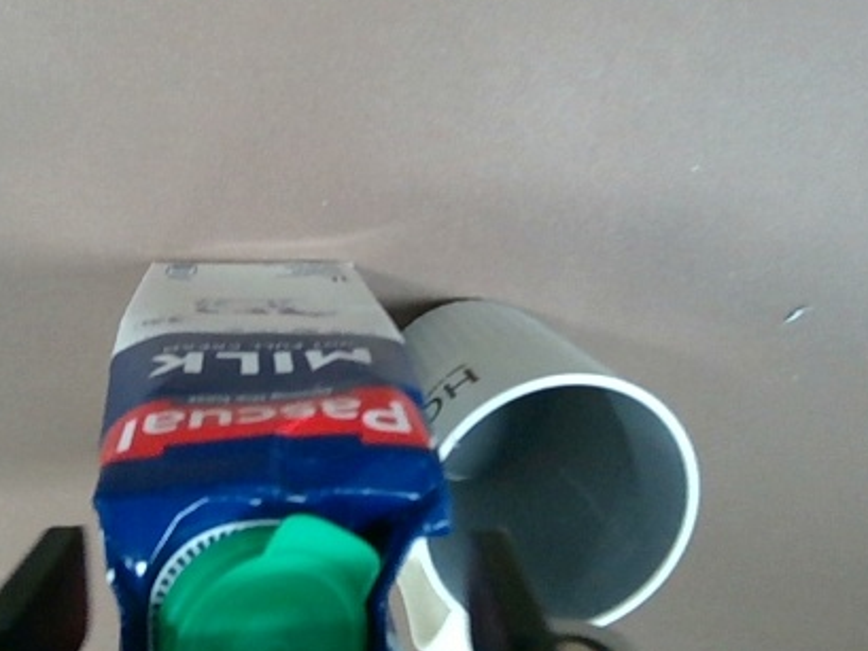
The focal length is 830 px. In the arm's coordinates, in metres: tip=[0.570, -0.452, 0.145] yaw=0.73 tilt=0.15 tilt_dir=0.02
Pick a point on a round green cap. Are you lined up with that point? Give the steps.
Round green cap: at (262, 624)
Where the gripper would land: (275, 593)
Error right in the image ≈ -0.002 m
Error up in the image ≈ 0.018 m, ignoring height (the point only appears below the landing spot because of the viewpoint)
Image right, in the arm's axes = (cos(yaw), sin(yaw)) = (cos(0.73), sin(0.73)) = (0.745, 0.667)
Image up, in the arm's axes = (-sin(yaw), cos(yaw)) = (-0.667, 0.745)
Move = error right * image right + error up * image up = -0.002 * (0.745, 0.667) + 0.018 * (-0.667, 0.745) = (-0.013, 0.012) m
Goal = tip + move = (0.570, -0.452) + (-0.013, 0.012) = (0.557, -0.440) m
Distance to move = sqrt((-0.013)^2 + 0.012^2) = 0.018 m
Lined up (within 0.02 m)? 0.018 < 0.02, so yes
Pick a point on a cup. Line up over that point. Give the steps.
Cup: at (563, 454)
Where the gripper would land: (275, 593)
Error right in the image ≈ 0.109 m
Error up in the image ≈ -0.025 m, ignoring height (the point only appears above the landing spot because of the viewpoint)
Image right, in the arm's axes = (cos(yaw), sin(yaw)) = (cos(0.73), sin(0.73)) = (0.745, 0.667)
Image up, in the arm's axes = (-sin(yaw), cos(yaw)) = (-0.667, 0.745)
Move = error right * image right + error up * image up = 0.109 * (0.745, 0.667) + (-0.025) * (-0.667, 0.745) = (0.098, 0.054) m
Goal = tip + move = (0.570, -0.452) + (0.098, 0.054) = (0.668, -0.398) m
Distance to move = sqrt(0.098^2 + 0.054^2) = 0.112 m
Lined up before moving (within 0.02 m)? 0.112 >= 0.02, so no
